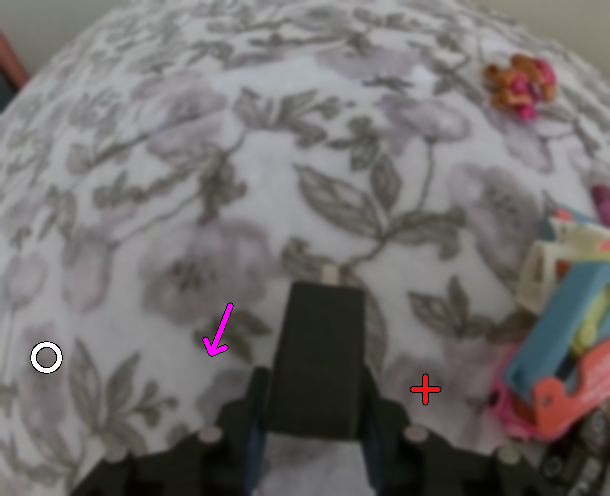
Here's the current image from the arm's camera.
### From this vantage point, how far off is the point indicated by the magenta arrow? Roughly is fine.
13cm.

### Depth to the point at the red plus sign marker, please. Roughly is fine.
12cm.

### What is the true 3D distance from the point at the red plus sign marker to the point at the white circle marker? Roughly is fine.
22cm.

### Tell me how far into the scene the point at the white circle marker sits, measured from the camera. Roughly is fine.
14cm.

